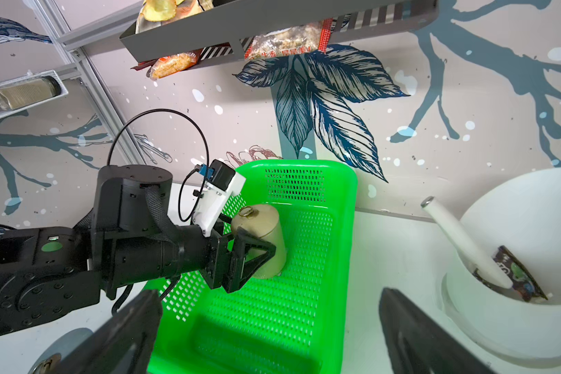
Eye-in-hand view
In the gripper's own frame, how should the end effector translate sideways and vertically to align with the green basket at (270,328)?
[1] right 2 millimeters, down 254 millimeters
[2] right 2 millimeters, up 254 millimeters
[1] right 2 millimeters, down 254 millimeters
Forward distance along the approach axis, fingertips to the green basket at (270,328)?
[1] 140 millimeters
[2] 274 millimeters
[1] 140 millimeters
